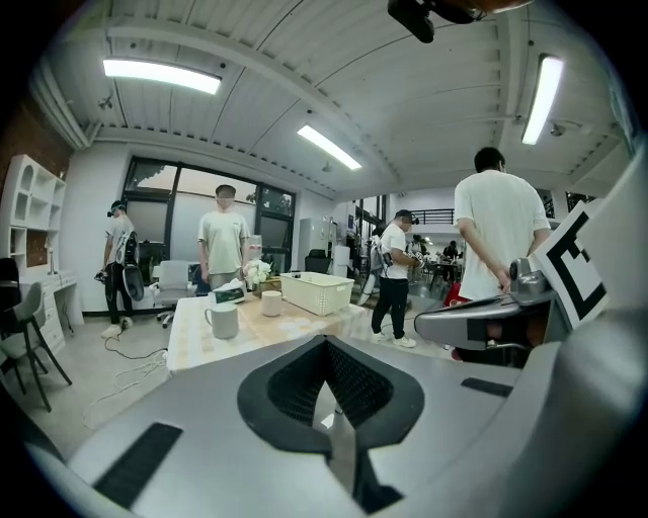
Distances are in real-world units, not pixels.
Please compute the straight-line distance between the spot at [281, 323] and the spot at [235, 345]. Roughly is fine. roughly 0.2 m
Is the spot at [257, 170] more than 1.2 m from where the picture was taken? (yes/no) yes
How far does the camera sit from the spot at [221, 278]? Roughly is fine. roughly 1.4 m
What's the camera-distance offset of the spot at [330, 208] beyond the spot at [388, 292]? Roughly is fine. roughly 2.6 m
